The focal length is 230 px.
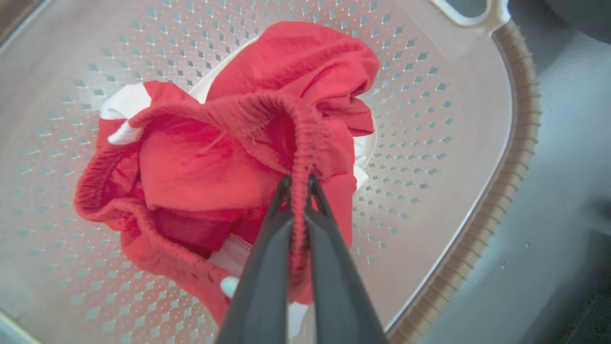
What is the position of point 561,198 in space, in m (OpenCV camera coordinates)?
(0.348, 0.046, 0.298)

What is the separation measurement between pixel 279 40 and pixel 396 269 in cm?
17.6

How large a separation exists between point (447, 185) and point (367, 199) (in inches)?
2.81

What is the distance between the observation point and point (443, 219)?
12.9 centimetres

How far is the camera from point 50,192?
0.483ft

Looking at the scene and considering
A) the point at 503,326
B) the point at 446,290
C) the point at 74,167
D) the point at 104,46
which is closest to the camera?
the point at 446,290

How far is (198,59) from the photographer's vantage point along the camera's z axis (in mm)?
203

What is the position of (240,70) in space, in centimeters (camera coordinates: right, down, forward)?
(-5.1, -7.5, 18.4)

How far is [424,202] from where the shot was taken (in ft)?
0.490

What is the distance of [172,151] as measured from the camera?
15.9 centimetres

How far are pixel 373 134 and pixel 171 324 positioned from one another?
237 millimetres

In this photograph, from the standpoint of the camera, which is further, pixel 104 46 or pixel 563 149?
pixel 563 149

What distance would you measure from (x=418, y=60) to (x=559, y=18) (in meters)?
0.304

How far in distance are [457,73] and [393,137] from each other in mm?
76

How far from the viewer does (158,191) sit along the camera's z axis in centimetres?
15.3

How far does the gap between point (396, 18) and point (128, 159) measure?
0.742 feet

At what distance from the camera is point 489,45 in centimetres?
12.9

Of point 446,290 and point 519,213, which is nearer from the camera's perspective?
point 446,290

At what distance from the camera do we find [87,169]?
0.515ft

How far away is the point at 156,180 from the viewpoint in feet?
0.511

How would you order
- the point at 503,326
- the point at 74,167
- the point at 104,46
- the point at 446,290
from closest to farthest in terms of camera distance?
1. the point at 446,290
2. the point at 104,46
3. the point at 74,167
4. the point at 503,326

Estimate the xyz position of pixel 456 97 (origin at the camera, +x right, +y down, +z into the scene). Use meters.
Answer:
(0.102, -0.046, 0.156)

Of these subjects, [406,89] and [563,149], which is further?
[563,149]
